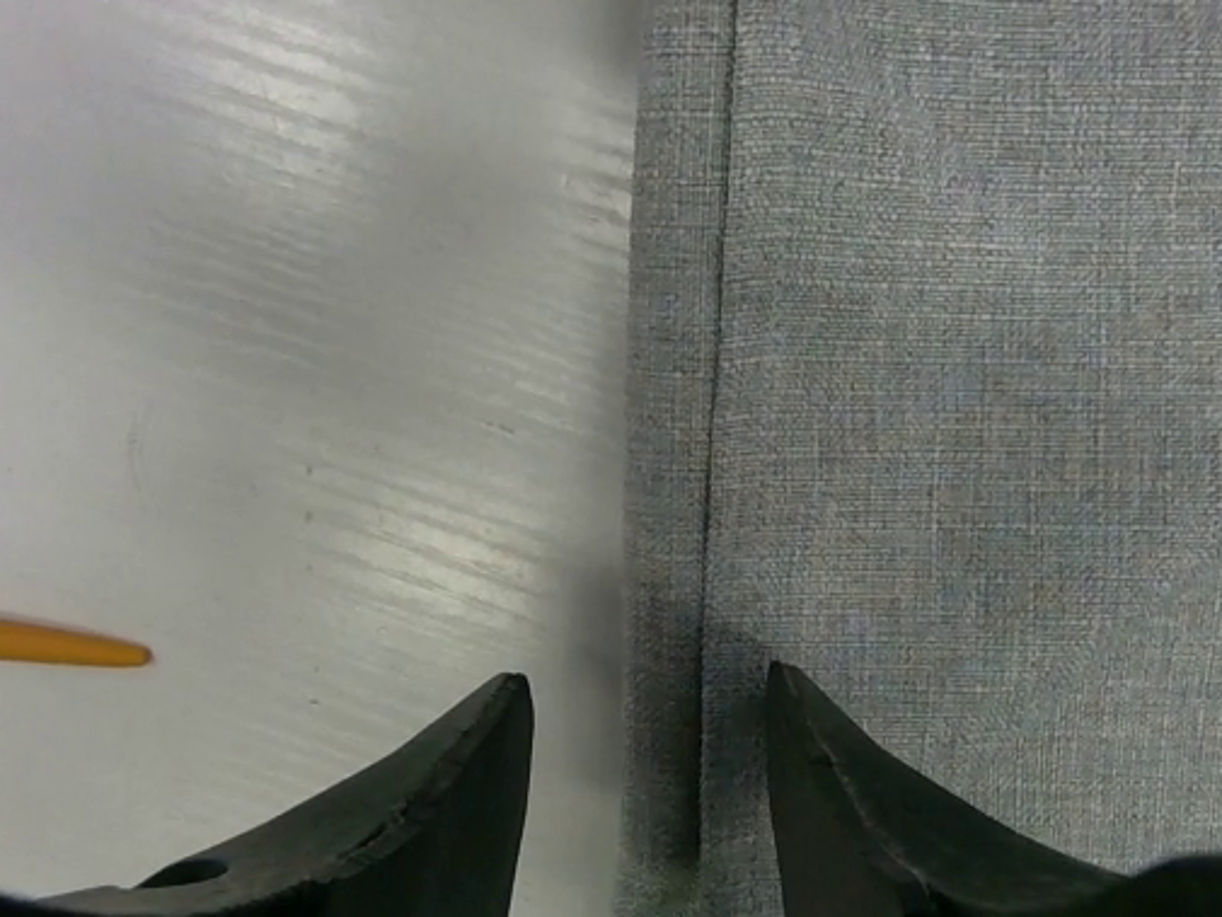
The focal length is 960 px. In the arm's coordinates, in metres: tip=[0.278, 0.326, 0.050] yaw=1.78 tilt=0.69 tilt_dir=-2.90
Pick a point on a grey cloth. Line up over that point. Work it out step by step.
Grey cloth: pixel (1044, 308)
Spot straight below the gripper: (651, 669)
Gap right in the image ≈ 0.064 m
Gap up in the image ≈ 0.059 m
Image right, in the arm's axes = (cos(yaw), sin(yaw)) = (cos(1.78), sin(1.78)) = (-0.208, 0.978)
Image up, in the arm's axes = (-sin(yaw), cos(yaw)) = (-0.978, -0.208)
Move = gap right × image right + gap up × image up = 0.064 × (-0.208, 0.978) + 0.059 × (-0.978, -0.208) = (-0.071, 0.050) m
New position = tip + move = (0.278, 0.326) + (-0.071, 0.050) = (0.207, 0.376) m
Distance to move = √((-0.071)² + 0.050²) = 0.087 m
Lined up to begin with (within 0.02 m)? 0.087 ≥ 0.02, so no
